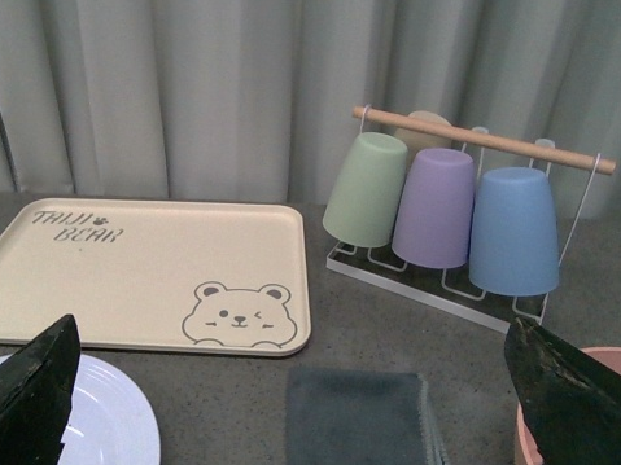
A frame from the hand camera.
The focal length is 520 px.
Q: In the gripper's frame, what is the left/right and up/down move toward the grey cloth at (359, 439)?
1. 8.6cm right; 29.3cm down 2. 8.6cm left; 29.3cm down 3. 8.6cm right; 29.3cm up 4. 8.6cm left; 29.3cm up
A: 1. 8.6cm right; 29.3cm down
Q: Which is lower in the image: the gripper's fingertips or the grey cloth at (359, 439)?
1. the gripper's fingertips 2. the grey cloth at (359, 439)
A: 2. the grey cloth at (359, 439)
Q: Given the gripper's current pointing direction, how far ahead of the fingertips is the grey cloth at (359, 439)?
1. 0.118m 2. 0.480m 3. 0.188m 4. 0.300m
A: 3. 0.188m
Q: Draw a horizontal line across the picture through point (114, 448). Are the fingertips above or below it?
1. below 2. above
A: 2. above
